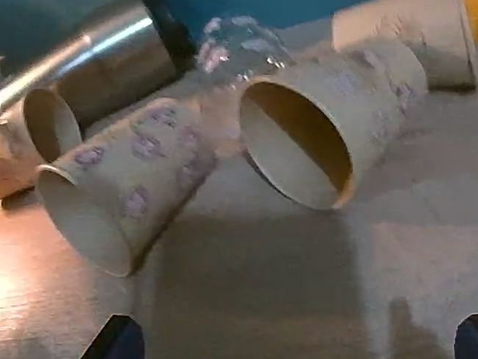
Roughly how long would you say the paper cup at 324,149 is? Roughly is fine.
About 9 cm.
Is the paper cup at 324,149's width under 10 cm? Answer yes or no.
yes
